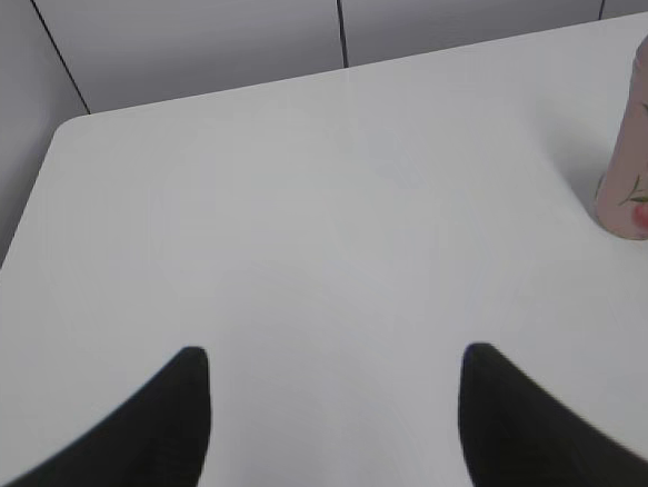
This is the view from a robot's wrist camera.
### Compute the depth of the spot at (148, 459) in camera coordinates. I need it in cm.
8.5 centimetres

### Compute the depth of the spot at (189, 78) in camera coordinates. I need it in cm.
80.4 centimetres

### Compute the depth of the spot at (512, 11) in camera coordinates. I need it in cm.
78.7 centimetres

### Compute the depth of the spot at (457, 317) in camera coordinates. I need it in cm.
44.2 centimetres

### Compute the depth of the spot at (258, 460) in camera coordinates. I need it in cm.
38.2 centimetres

